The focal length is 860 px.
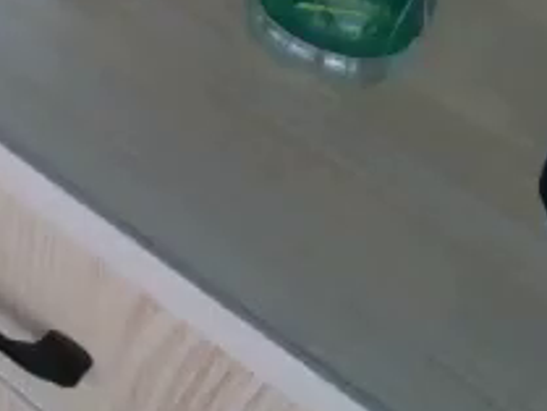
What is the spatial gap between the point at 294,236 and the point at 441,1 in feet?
0.502

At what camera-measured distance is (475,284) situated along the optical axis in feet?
0.963

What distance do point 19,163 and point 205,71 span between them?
0.080 meters

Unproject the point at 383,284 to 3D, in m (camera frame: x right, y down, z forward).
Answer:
(0.034, 0.025, 0.282)

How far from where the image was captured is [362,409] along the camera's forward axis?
0.256 metres

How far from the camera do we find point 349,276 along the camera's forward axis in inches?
11.01

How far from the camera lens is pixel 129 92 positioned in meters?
0.299

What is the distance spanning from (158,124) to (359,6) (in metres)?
0.084

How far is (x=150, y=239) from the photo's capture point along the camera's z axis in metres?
0.266

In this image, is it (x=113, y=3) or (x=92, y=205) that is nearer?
(x=92, y=205)

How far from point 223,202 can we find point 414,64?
113 mm

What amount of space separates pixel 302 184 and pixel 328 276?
1.43 inches

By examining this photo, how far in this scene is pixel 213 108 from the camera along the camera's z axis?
0.306 meters

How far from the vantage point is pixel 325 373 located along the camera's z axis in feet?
0.846

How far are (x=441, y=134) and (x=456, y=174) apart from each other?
18 millimetres

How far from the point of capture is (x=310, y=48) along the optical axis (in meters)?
0.326

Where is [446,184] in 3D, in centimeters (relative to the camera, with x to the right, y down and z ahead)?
(6.0, -0.7, 31.6)

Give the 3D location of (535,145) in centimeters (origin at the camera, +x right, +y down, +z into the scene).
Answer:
(9.7, -2.3, 34.1)

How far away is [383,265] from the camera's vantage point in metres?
0.287
